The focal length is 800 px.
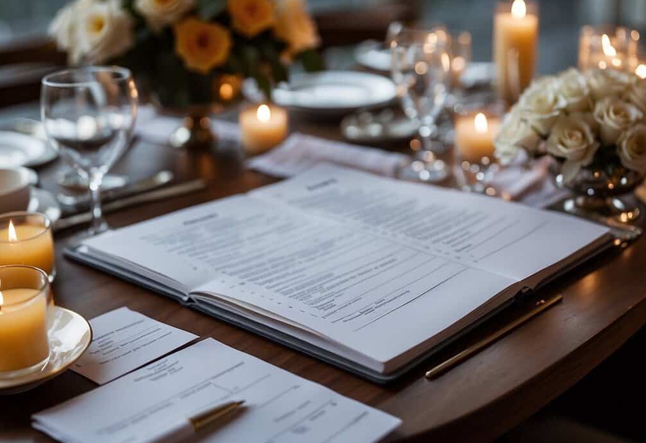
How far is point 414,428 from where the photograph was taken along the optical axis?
0.63m

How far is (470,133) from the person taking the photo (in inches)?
47.3

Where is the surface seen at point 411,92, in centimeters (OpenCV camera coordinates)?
(14, -20, 125)

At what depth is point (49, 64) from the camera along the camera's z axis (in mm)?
1914

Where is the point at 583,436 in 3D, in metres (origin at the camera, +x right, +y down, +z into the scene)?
(0.50, 0.41, 1.53)

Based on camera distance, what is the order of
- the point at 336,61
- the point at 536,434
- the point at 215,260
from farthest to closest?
the point at 336,61 → the point at 536,434 → the point at 215,260

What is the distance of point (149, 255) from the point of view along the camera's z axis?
36.6 inches

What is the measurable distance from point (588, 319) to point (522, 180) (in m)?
0.41

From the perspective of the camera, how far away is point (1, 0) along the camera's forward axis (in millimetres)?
3195

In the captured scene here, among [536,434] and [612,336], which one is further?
[536,434]

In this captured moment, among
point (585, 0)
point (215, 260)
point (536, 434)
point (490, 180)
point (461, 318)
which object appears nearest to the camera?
point (461, 318)

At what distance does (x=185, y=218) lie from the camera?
41.2 inches

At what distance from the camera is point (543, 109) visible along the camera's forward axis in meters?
1.02

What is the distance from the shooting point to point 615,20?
5.04 metres

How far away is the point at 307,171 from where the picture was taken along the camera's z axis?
1.23 metres

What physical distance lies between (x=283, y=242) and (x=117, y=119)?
0.29 m

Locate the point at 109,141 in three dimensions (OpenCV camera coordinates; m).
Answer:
(-0.28, -0.10, 1.04)

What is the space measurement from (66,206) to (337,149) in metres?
0.45

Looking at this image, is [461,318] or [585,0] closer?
[461,318]

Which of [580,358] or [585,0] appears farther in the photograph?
[585,0]

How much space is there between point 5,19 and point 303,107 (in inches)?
85.8

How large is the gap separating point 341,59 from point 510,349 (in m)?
2.67

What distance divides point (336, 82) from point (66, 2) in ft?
6.56
